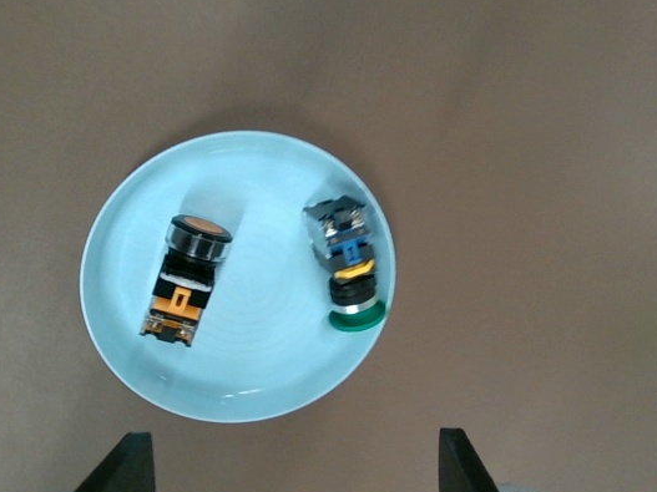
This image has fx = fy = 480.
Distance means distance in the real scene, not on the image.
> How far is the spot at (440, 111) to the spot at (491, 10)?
roughly 66 mm
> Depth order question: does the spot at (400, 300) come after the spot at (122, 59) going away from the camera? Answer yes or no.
yes
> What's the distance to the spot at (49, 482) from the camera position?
roughly 310 mm
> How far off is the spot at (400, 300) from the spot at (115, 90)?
roughly 219 mm
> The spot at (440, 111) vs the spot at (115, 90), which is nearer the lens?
the spot at (115, 90)
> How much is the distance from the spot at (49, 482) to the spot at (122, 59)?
roughly 270 mm
